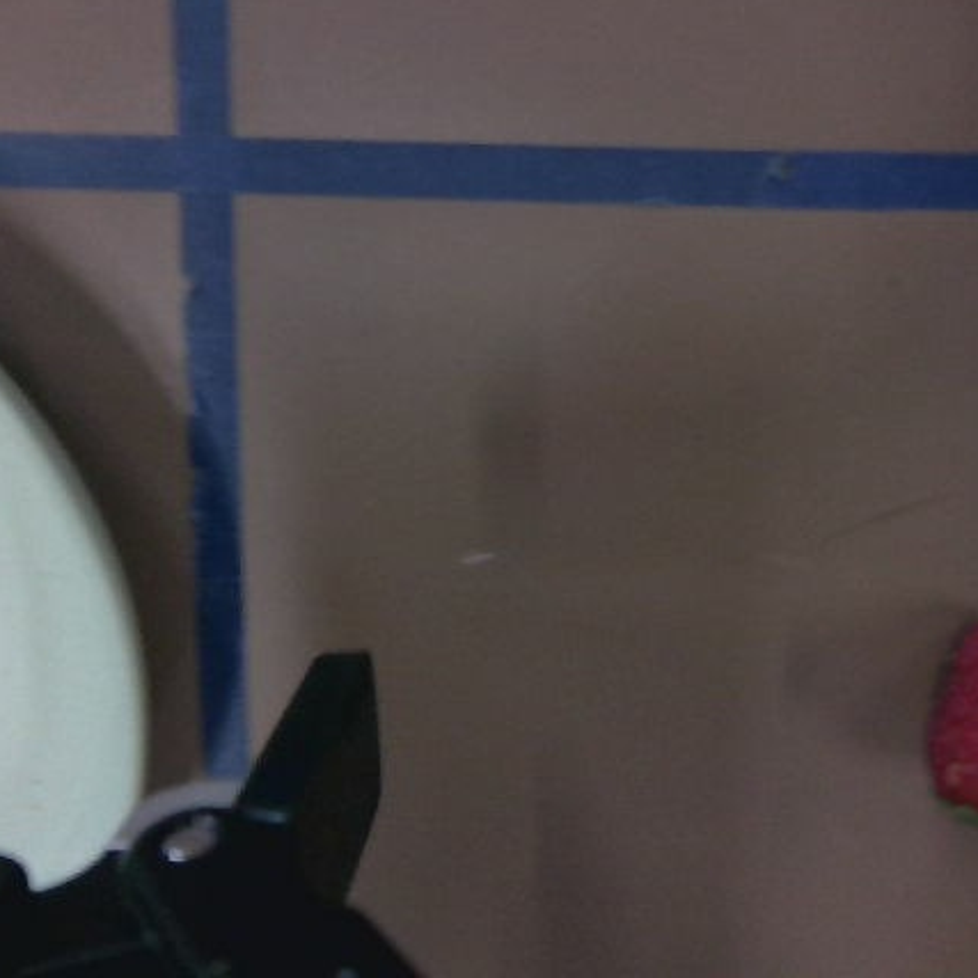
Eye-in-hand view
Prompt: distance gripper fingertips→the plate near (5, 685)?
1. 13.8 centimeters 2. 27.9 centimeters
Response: 1

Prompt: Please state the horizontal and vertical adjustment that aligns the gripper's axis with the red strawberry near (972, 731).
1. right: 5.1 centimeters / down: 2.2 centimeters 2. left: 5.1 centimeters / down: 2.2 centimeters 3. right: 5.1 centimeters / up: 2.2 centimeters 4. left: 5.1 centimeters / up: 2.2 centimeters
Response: 1

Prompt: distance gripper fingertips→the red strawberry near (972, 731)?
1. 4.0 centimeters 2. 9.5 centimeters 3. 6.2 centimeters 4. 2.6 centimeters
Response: 3

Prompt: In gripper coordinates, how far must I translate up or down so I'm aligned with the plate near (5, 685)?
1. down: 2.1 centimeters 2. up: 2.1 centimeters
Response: 1

